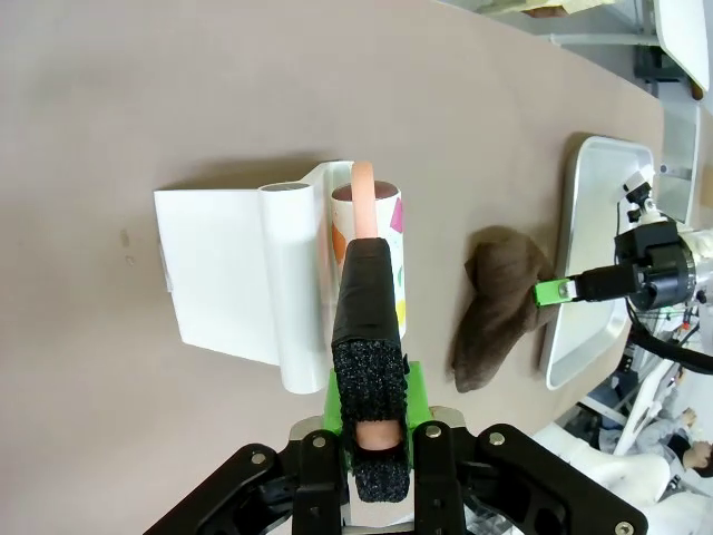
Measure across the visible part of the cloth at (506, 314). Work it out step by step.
True size ≈ 14.2 cm
Edges: (499, 367), (519, 233)
Size in pixels = sqrt((519 - 499)^2 + (367 - 233)^2) = 135 px
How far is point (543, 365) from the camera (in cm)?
53.8
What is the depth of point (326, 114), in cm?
26.1
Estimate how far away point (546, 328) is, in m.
0.53
